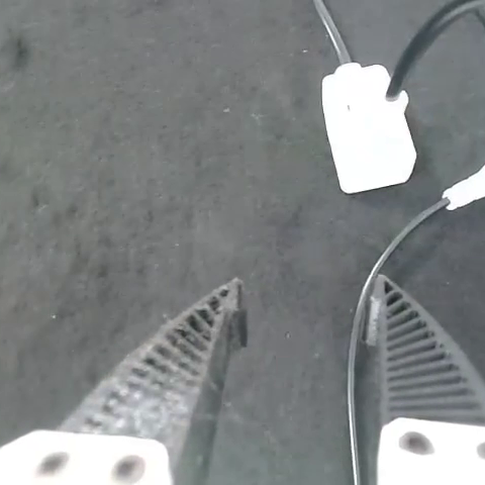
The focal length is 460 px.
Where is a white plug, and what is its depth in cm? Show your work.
Pixel: (369, 135)
Edge pixels: (359, 65), (378, 187)
Size in pixels = √((378 − 359)² + (187 − 65)²) = 123 px
True size ≈ 4.9 cm
Depth = focal length × true size ÷ size in pixels = 460 × 4.9 ÷ 123 = 18.3 cm
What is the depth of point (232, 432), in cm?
16.8
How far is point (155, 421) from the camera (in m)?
0.083
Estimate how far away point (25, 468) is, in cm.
7.1
